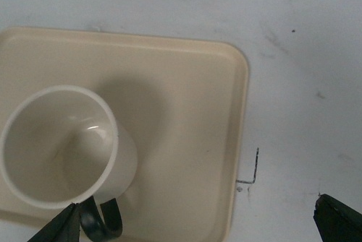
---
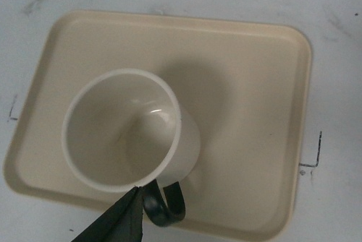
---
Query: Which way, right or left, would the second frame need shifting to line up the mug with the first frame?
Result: Left
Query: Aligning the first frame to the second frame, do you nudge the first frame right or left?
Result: Right
